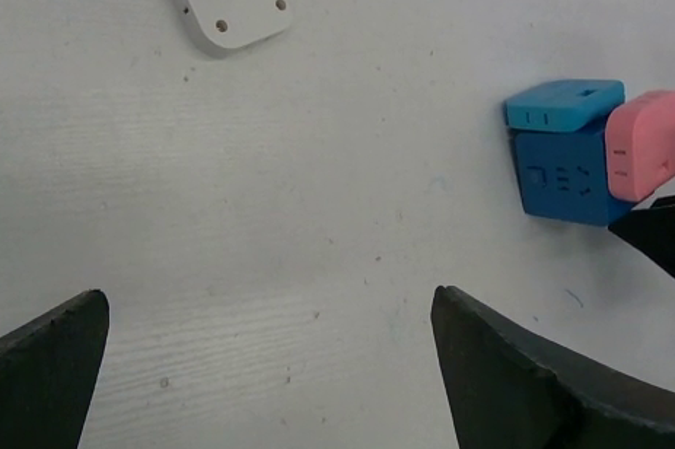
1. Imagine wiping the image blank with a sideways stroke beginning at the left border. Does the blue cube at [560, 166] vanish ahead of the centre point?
No.
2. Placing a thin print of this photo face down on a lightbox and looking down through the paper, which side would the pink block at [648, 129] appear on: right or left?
Left.
